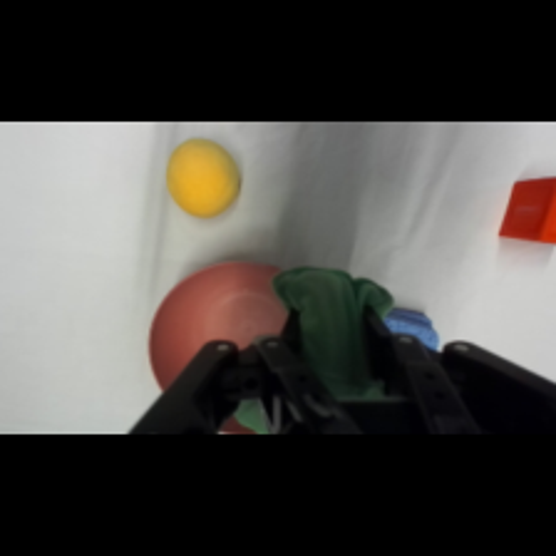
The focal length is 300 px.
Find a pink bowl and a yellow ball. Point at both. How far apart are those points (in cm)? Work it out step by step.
Pink bowl: pixel (212, 326), depth ≈ 33.2 cm
Yellow ball: pixel (202, 177), depth ≈ 24.5 cm
Offset in the image plane ≈ 13.5 cm
Depth offset = 33.2 - 24.5 = 8.7 cm
Total distance = √(offset in the image plane² + depth offset²) = √(13.5² + 8.7²) = 16.1 cm
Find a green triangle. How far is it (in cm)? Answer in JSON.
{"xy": [328, 326], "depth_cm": 14.5}
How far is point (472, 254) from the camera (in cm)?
32.4
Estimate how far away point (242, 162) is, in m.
0.301
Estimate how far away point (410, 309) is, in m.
0.336
